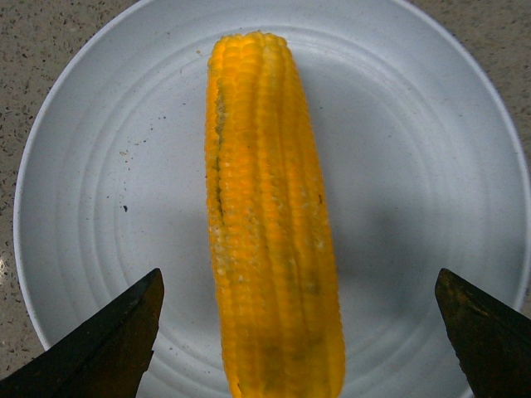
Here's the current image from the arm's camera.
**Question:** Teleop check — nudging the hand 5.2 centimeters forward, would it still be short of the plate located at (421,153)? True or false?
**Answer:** true

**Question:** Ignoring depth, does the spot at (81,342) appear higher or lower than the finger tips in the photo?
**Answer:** lower

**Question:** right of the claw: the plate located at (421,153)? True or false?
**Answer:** true

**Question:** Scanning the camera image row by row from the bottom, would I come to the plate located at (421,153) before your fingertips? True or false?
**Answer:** false

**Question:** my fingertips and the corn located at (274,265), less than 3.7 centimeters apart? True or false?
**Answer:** true

